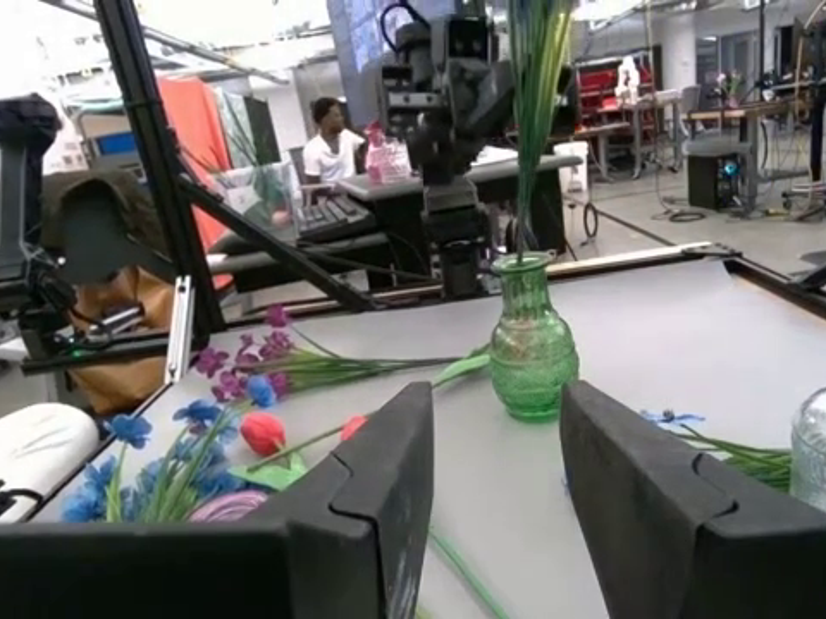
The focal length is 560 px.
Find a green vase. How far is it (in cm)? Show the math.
Pixel: (534, 358)
Edges: (534, 253), (534, 420)
Apparent size = 420 - 253 = 167 px
Real size: about 14.0 cm
Distance from the camera = focal length * real size / apparent size = 560 * 14.0 / 167 = 46.9 cm
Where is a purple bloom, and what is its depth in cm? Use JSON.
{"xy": [214, 358], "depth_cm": 63.1}
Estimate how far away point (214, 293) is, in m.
0.788
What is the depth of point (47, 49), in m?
4.356
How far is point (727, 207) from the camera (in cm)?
463.3
